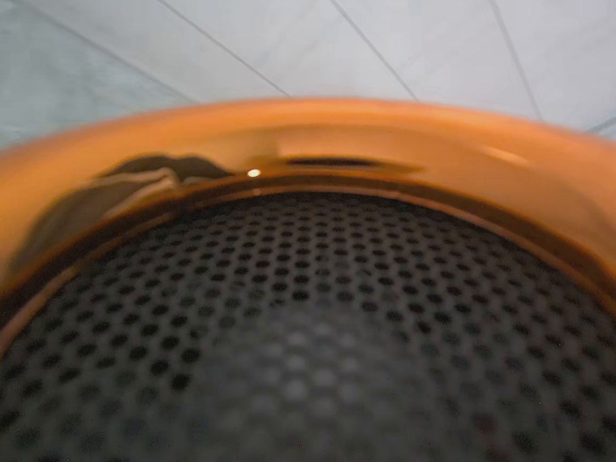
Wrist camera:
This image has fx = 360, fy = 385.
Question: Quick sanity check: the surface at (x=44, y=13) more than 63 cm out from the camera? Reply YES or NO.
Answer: NO.

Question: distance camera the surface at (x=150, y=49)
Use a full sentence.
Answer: The surface at (x=150, y=49) has a depth from the camera of 43.9 cm.

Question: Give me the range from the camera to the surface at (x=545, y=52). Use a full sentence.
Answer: The distance between the lens and the surface at (x=545, y=52) is 55.3 cm.

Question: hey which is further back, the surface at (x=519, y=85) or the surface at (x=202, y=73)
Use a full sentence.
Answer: Of the surface at (x=519, y=85) and the surface at (x=202, y=73), the more remote from the camera is the surface at (x=519, y=85).

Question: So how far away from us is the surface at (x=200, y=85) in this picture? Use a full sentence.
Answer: The distance between the lens and the surface at (x=200, y=85) is 48.0 cm.

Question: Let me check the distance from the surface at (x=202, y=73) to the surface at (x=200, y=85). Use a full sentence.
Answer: The real-world distance between the surface at (x=202, y=73) and the surface at (x=200, y=85) is approximately 2.3 cm.

